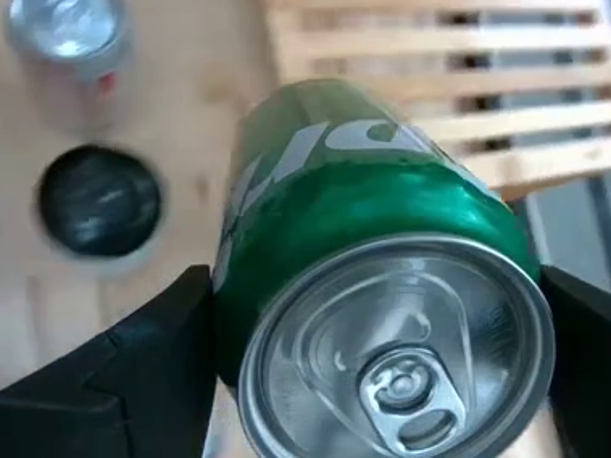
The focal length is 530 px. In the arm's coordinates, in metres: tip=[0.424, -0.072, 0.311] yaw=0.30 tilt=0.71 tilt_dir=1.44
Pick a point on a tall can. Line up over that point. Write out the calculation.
Tall can: at (387, 336)
Spot straight below the gripper: (395, 294)
Gap right in the picture ≈ -0.012 m
Gap up in the picture ≈ -0.009 m
Picture right, in the arm's axes = (cos(yaw), sin(yaw)) = (cos(0.30), sin(0.30)) = (0.955, 0.296)
Picture up, in the arm's axes = (-sin(yaw), cos(yaw)) = (-0.296, 0.955)
Move = gap right · picture right + gap up · picture up = -0.012 · (0.955, 0.296) + (-0.009) · (-0.296, 0.955) = (-0.009, -0.012) m
Target = tip + move = (0.424, -0.072) + (-0.009, -0.012) = (0.415, -0.084) m
Length of the move = √((-0.009)² + (-0.012)²) = 0.015 m
Lined up to begin with (within 0.02 m)? 0.015 < 0.02, so yes
